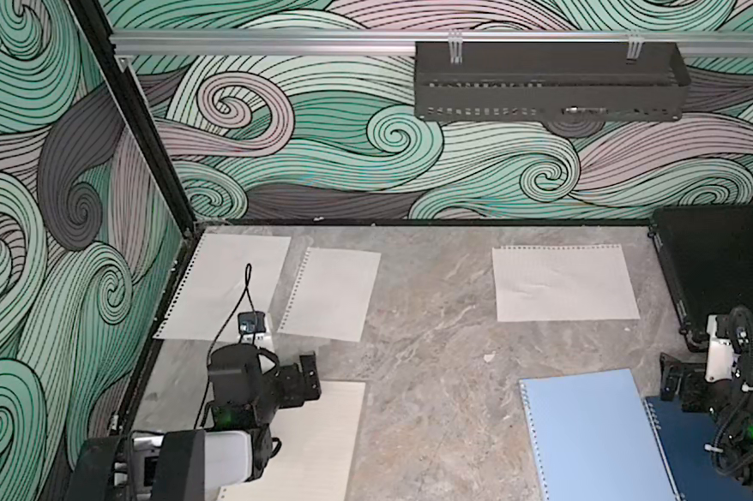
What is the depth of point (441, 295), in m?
1.124
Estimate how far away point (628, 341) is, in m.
1.060
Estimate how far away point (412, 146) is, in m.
1.149
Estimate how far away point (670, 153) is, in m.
1.162
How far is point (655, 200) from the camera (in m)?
1.245
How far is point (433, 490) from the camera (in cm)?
89.4
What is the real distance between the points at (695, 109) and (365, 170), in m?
0.603
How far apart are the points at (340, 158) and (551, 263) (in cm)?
44.6
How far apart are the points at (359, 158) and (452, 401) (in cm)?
49.1
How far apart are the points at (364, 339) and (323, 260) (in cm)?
20.7
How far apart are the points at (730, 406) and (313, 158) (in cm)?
82.7
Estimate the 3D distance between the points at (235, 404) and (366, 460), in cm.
25.3
